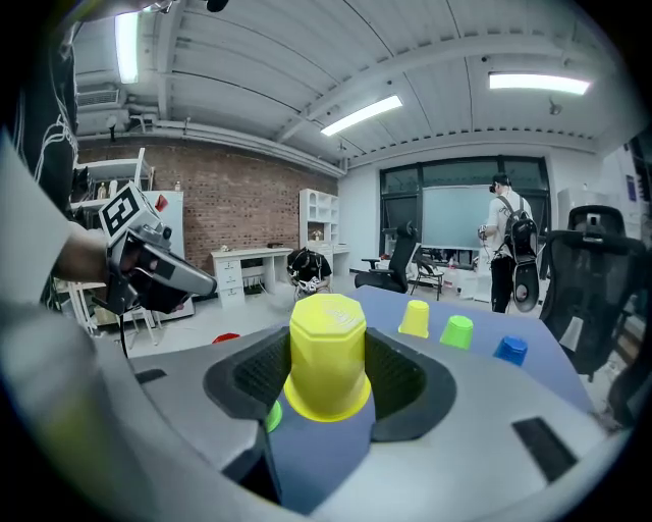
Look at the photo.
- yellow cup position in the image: x=326, y=357
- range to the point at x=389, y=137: 2.4 m
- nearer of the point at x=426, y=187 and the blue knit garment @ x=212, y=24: no blue knit garment visible
